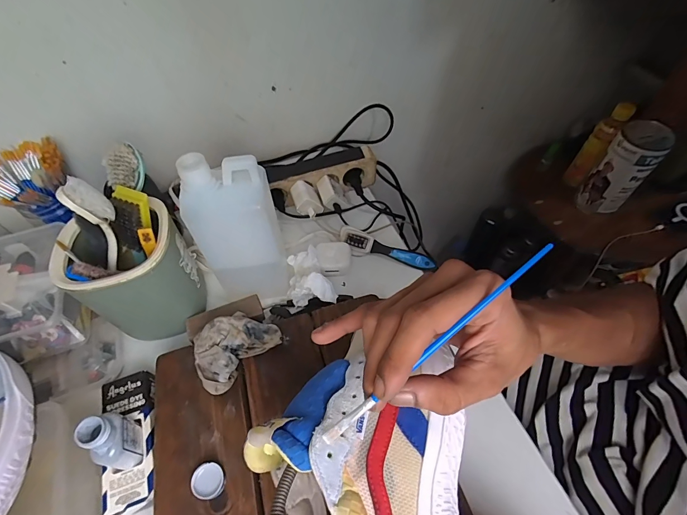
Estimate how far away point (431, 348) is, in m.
0.193
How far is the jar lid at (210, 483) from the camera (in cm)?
33.6
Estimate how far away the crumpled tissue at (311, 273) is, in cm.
46.8
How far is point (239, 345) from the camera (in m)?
0.378
